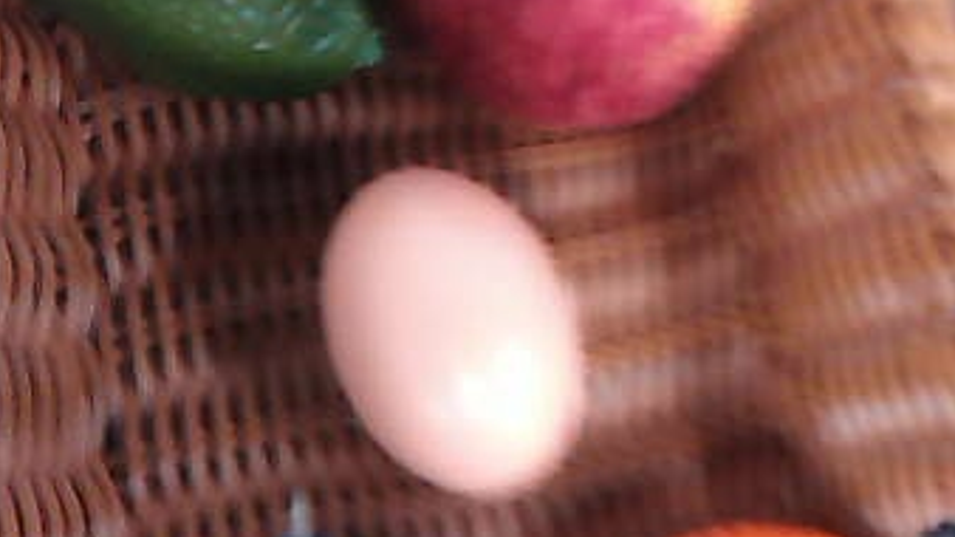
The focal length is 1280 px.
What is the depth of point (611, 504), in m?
0.256
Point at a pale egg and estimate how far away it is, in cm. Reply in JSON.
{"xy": [450, 323], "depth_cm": 21.7}
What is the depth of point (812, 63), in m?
0.253
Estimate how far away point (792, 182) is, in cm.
26.0
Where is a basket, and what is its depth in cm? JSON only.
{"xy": [63, 399], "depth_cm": 22.9}
